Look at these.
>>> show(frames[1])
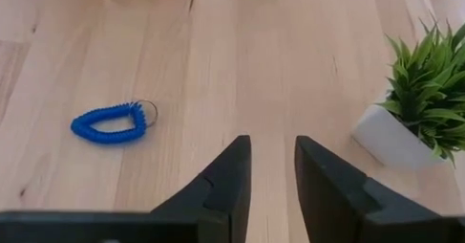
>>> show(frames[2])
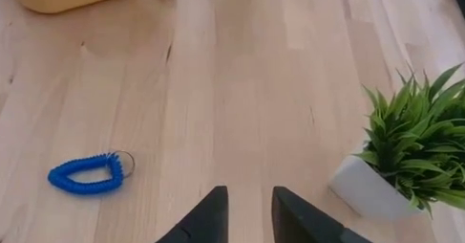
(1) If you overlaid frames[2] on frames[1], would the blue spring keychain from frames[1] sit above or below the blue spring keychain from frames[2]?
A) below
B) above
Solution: B
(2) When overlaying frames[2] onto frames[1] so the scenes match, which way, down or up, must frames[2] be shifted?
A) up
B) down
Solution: A
